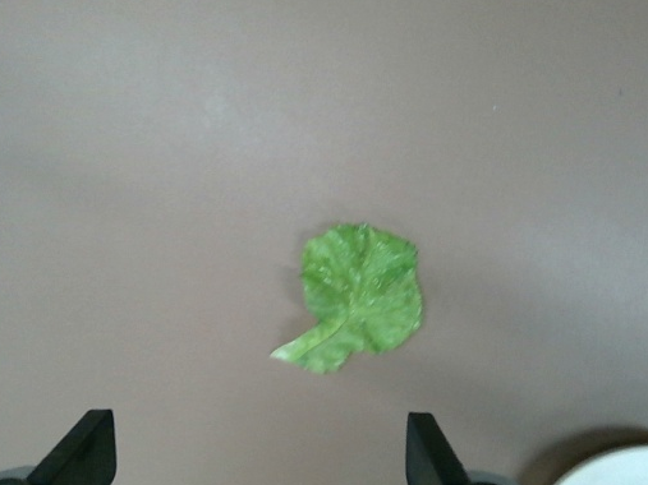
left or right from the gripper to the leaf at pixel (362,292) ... right
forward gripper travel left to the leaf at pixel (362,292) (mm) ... 311
